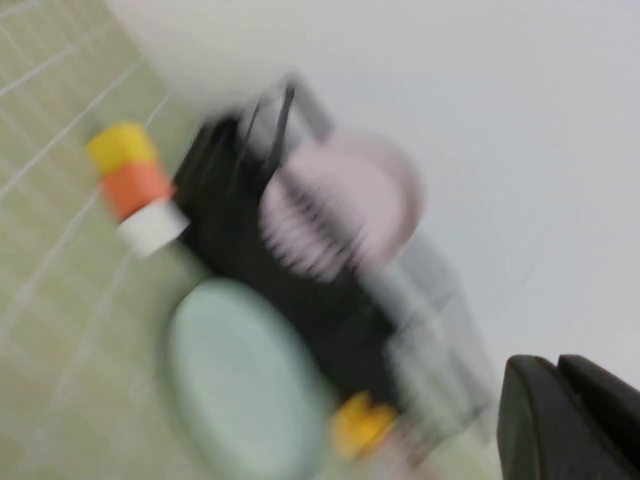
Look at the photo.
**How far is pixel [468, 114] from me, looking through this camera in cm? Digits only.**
76.8

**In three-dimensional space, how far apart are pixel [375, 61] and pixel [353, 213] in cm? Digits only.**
19.1

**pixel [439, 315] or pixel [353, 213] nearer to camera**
pixel [353, 213]

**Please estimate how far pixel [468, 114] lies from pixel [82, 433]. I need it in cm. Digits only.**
59.7

